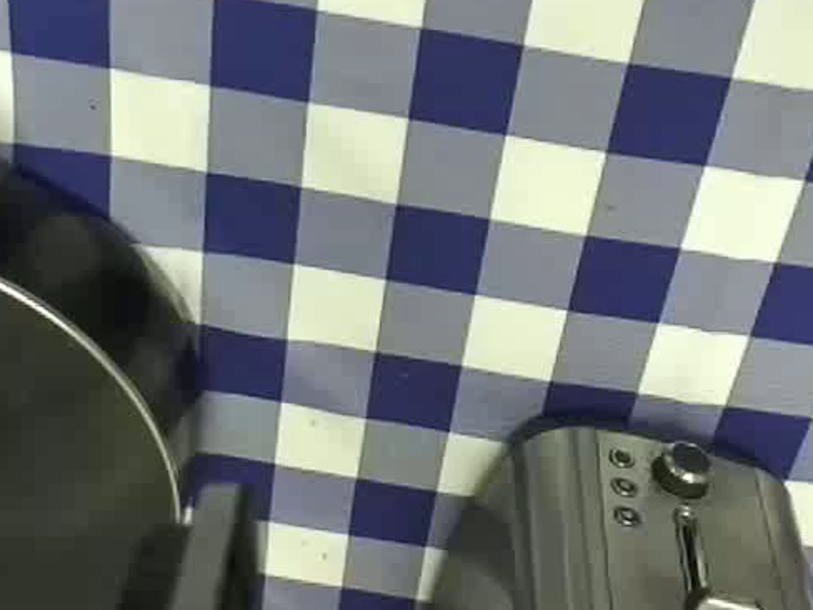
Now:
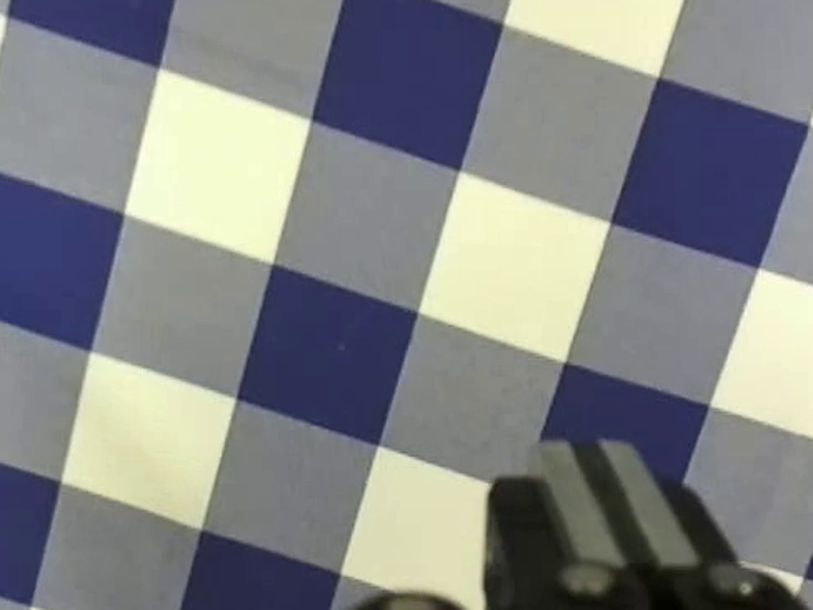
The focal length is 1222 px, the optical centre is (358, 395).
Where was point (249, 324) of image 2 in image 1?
[410, 69]
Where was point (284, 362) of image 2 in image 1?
[436, 91]
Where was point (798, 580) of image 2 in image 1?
[800, 183]
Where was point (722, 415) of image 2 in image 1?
[741, 83]
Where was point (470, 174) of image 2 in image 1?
out of view
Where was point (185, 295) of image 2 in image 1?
[366, 57]
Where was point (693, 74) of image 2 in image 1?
out of view
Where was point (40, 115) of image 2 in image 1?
out of view
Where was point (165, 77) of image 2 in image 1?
out of view
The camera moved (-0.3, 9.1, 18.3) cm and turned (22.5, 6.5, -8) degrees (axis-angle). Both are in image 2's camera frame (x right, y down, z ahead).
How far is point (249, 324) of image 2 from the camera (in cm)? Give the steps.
In image 1: (410, 69)
Lens distortion: small
Without the rotation = (410, 69) rotated by (-22.5, -6.5, 8) degrees = (281, 557)
Disparity in y = 557 − 324 = 233 px
Pixels from centre = 557 − 395 = 162 px
Depth = (focal length × move down − pixels from centre × move ahead) ÷ disparity = (1222 × 9.1 − 162 × 18.3) ÷ 233 = (11120.2 − 2964.6) ÷ 233 = 8155.6 ÷ 233 = 35.0 cm
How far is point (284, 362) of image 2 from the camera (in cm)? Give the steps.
In image 1: (436, 91)
Lens distortion: small
Without the rotation = (436, 91) rotated by (-22.5, -6.5, 8) degrees = (303, 581)
Disparity in y = 581 − 362 = 219 px
Pixels from centre = 581 − 395 = 186 px
Depth = (focal length × move down − pixels from centre × move ahead) ÷ disparity = (1222 × 9.1 − 186 × 18.3) ÷ 219 = (11120.2 − 3403.8) ÷ 219 = 7716.4 ÷ 219 = 35.2 cm
